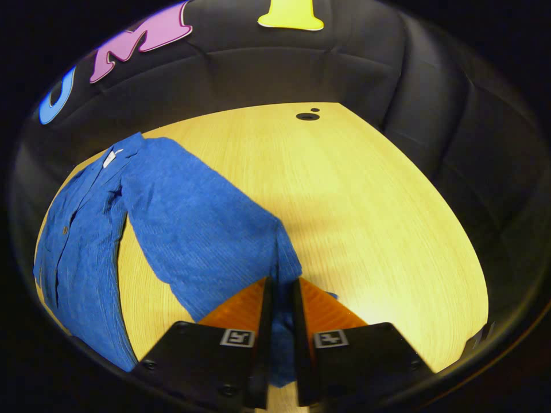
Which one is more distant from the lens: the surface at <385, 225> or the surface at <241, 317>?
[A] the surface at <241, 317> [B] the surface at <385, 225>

[B] the surface at <385, 225>

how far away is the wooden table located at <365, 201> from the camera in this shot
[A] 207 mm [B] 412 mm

[A] 207 mm

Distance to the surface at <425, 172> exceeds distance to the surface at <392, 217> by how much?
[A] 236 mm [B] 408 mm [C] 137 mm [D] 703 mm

[A] 236 mm

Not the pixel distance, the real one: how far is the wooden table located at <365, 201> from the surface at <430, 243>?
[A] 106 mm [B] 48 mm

[A] 106 mm

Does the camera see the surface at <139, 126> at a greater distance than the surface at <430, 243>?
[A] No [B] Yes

[B] Yes

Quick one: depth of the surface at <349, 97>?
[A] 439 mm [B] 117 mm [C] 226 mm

[A] 439 mm

